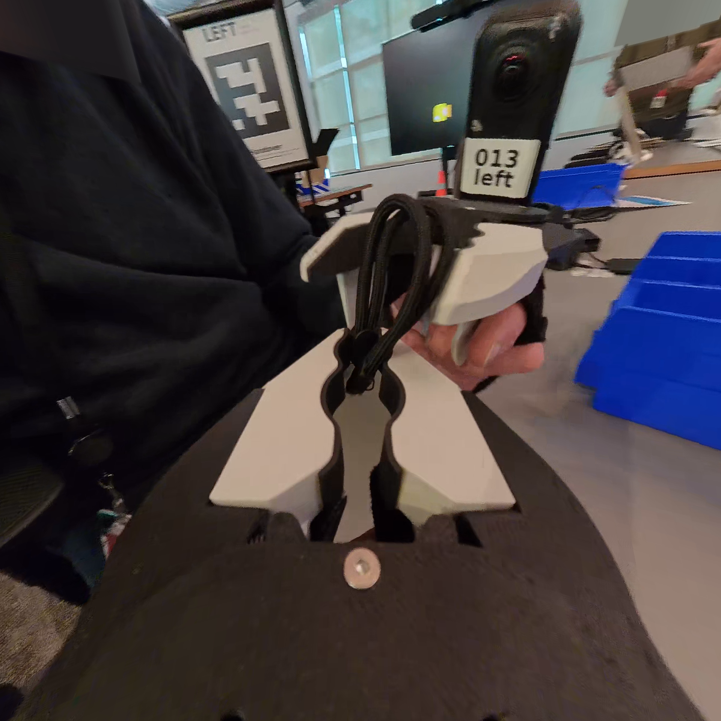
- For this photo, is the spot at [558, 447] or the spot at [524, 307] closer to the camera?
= spot at [524, 307]
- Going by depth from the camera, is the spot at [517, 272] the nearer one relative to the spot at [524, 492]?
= no
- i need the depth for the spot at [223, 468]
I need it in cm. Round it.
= 7
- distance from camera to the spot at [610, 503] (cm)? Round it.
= 20
